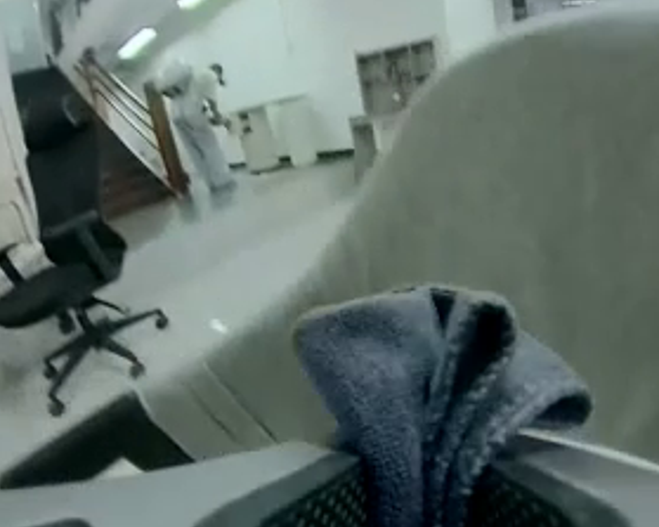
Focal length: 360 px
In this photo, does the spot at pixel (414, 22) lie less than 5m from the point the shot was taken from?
yes
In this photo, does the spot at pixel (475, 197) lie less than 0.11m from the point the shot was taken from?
no
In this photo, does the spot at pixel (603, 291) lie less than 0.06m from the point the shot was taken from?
no
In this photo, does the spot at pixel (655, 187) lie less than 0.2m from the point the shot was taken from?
yes
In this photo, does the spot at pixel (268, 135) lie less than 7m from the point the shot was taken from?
yes
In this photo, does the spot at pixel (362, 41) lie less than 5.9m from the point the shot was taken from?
yes
